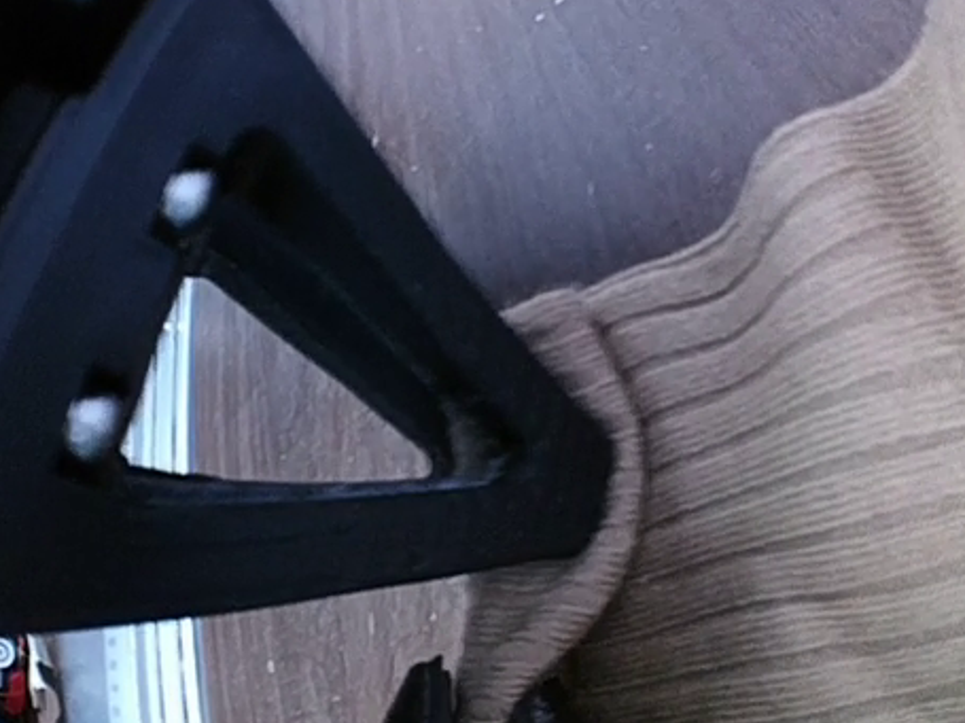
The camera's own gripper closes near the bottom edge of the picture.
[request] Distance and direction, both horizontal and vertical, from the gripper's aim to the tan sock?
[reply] Right by 3.8 cm, up by 3.3 cm
